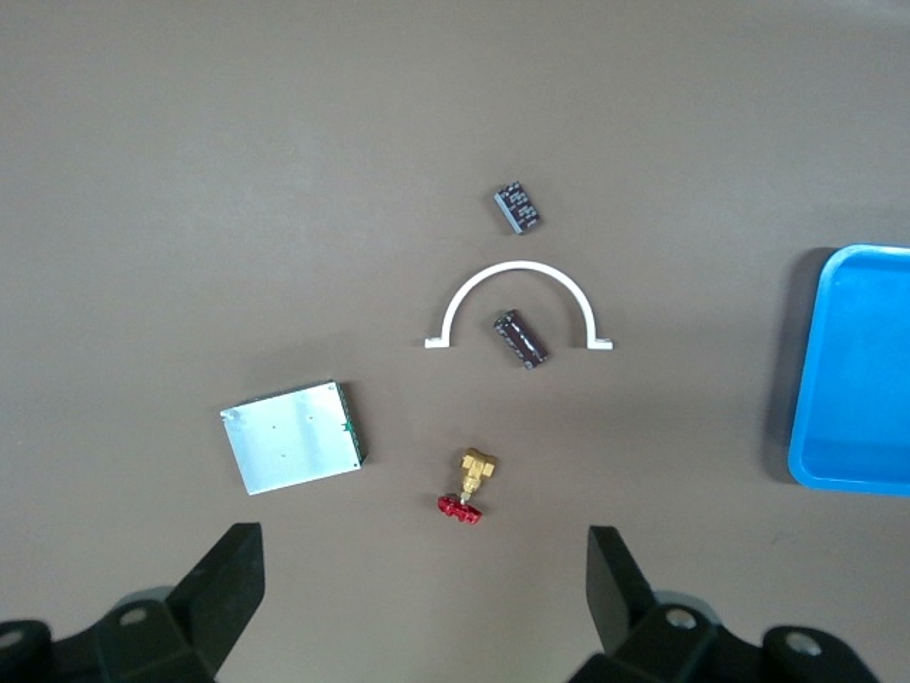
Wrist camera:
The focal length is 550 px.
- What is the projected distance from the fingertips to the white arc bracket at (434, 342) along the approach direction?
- roughly 423 millimetres
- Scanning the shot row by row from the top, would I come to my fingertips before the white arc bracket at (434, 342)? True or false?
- false
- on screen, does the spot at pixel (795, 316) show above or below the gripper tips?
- above
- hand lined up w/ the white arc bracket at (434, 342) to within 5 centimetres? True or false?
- true
